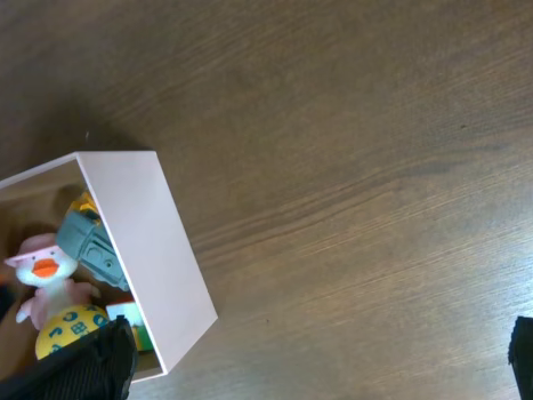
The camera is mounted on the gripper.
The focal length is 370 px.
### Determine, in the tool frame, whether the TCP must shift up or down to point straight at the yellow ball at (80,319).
The gripper should go down.

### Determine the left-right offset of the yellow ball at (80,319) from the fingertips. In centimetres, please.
About 21.4 cm to the left.

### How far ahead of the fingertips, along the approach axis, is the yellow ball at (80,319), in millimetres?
Around 187 mm to go.

